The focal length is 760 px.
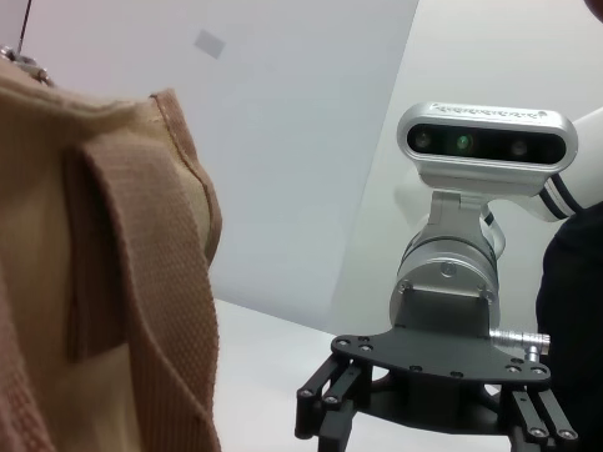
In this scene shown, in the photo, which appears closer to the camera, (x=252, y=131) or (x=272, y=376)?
(x=272, y=376)

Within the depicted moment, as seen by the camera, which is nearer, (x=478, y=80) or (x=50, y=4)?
(x=50, y=4)

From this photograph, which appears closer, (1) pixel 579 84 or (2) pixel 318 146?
(2) pixel 318 146

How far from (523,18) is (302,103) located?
1022 millimetres

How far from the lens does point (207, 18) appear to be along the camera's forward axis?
2.645ft

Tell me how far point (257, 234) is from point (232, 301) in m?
0.082

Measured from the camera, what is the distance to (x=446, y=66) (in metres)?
1.680

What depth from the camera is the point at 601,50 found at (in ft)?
5.435

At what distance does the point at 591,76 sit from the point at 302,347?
3.977 ft

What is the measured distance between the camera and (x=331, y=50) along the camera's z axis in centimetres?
80.1

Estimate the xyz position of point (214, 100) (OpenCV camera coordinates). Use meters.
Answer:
(-0.094, -0.135, 0.819)

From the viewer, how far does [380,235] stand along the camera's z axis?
1.634 m

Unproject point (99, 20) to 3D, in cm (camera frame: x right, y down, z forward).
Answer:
(-21.3, -21.7, 81.2)

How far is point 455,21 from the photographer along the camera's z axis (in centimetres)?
166.4

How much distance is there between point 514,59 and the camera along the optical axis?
5.473 ft

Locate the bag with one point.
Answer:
(54,337)

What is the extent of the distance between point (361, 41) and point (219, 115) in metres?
0.170

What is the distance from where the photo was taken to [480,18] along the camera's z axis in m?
1.660
